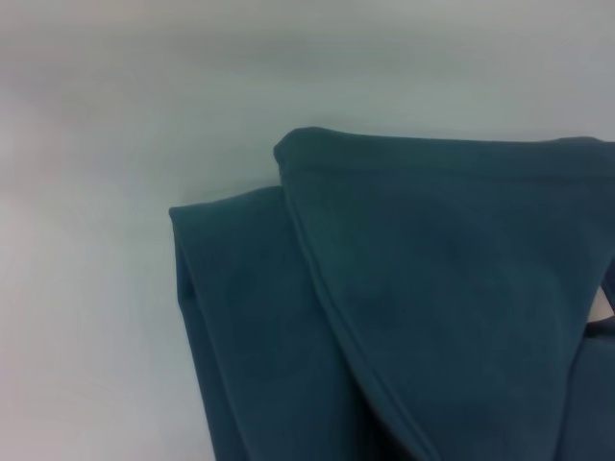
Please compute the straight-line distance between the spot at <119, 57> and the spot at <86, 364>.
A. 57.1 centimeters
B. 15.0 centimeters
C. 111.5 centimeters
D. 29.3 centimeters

B

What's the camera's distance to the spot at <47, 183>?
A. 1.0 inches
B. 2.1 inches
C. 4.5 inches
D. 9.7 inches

D

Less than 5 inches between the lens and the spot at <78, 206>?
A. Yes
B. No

B

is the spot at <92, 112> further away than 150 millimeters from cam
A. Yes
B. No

A

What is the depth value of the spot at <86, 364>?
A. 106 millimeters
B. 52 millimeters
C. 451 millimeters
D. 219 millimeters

D

